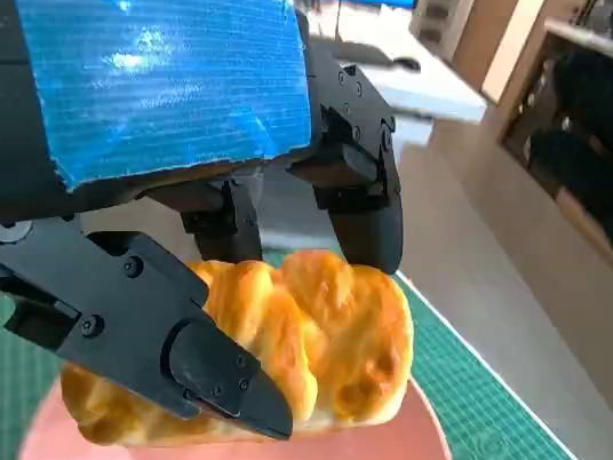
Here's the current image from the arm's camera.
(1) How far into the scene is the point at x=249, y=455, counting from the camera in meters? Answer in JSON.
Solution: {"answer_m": 0.29}
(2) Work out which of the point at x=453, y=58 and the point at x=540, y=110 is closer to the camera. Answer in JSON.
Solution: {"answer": "point at x=540, y=110"}
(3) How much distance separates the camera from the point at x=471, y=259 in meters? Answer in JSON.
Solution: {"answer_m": 1.89}
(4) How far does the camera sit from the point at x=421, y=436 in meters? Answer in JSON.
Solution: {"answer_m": 0.24}
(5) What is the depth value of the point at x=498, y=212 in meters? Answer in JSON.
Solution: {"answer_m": 2.30}
